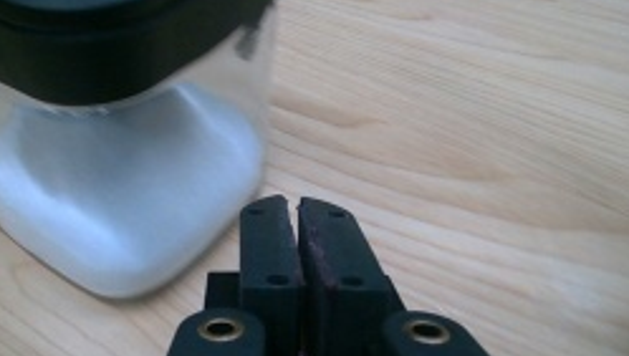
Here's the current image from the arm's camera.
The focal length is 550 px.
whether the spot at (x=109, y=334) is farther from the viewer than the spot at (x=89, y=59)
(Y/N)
Y
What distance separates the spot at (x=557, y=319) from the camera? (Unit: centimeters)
15.8 cm
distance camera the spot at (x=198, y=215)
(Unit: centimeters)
14.2 cm
